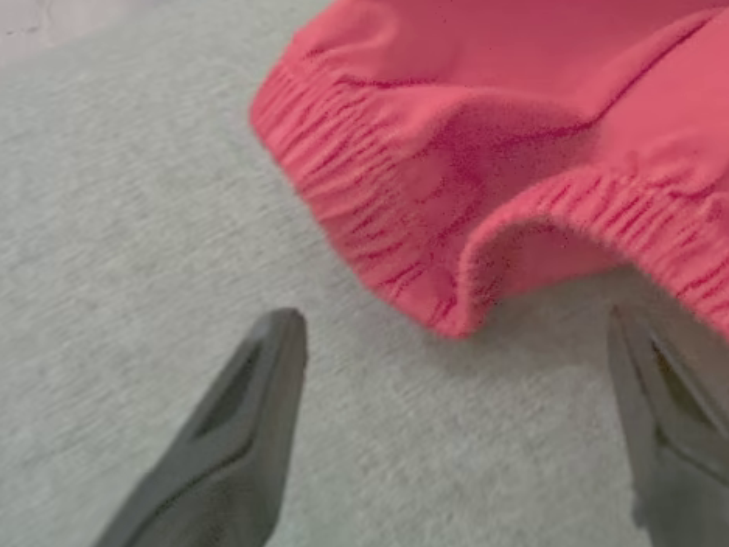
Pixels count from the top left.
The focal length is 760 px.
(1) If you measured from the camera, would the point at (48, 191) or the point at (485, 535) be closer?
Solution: The point at (485, 535)
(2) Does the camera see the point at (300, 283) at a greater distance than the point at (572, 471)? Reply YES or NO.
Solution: YES
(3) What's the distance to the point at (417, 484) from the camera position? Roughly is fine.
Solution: 13 centimeters
